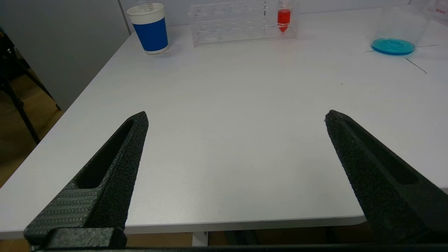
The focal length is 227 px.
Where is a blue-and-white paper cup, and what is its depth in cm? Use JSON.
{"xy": [151, 27], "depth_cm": 47.8}
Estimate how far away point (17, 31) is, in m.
0.761
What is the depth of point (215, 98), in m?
0.364
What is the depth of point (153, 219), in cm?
22.3
